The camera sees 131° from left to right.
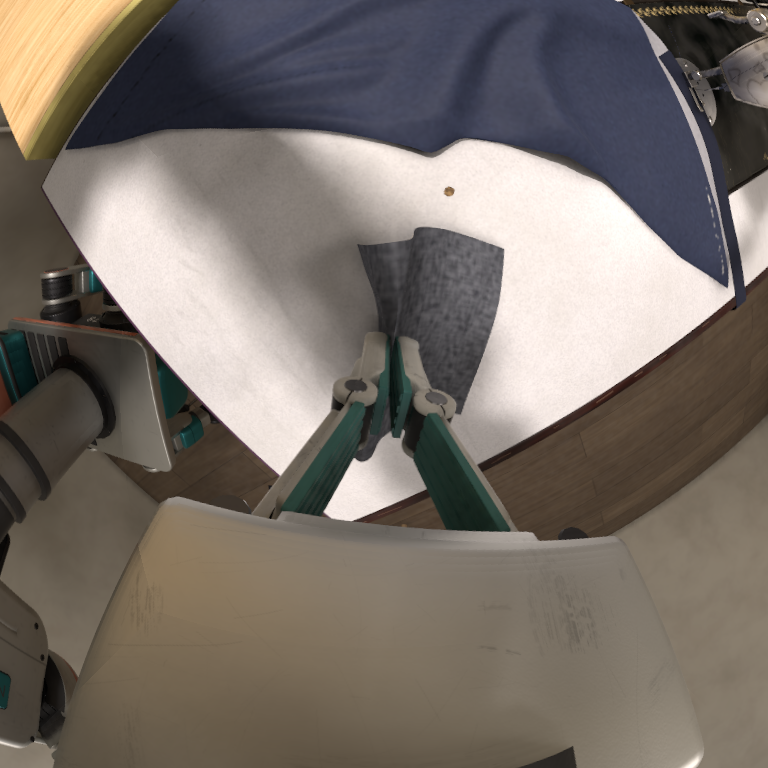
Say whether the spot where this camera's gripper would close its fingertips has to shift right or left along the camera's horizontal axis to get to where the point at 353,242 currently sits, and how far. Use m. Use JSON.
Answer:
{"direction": "left", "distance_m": 0.021}

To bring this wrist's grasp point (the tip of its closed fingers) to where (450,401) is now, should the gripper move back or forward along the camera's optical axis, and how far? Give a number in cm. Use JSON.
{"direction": "back", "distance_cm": 4.5}

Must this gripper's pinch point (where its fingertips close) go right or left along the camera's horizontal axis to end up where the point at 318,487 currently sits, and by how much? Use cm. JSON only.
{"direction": "left", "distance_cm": 2.0}

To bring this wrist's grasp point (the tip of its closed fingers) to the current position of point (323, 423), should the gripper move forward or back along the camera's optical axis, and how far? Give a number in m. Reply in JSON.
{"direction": "back", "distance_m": 0.059}

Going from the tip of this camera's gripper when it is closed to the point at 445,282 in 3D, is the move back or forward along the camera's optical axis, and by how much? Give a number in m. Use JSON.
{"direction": "forward", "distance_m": 0.024}

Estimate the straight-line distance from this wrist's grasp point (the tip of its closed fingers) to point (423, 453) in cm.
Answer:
6.3

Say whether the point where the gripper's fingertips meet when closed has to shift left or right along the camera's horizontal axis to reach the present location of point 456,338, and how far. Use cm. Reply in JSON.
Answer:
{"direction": "right", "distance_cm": 4.6}

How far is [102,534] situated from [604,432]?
2372 mm

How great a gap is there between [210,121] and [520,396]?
0.963 feet

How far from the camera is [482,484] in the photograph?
92mm

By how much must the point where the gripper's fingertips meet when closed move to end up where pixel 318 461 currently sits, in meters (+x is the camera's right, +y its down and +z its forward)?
(-0.020, 0.030, -0.084)

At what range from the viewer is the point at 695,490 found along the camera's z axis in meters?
1.418

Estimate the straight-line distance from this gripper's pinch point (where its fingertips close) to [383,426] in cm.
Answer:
5.9

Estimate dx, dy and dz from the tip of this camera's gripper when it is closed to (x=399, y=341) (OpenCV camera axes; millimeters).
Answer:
(6, -14, 0)

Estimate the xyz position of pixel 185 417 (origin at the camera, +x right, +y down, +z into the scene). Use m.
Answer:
(-0.505, 0.085, 0.751)

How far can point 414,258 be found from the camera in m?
0.170

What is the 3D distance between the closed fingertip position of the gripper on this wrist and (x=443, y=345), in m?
0.063

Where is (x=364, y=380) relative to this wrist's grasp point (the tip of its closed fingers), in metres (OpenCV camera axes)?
(-0.010, 0.007, -0.043)

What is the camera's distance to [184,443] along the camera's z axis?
0.731 metres

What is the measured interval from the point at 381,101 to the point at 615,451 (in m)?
1.655
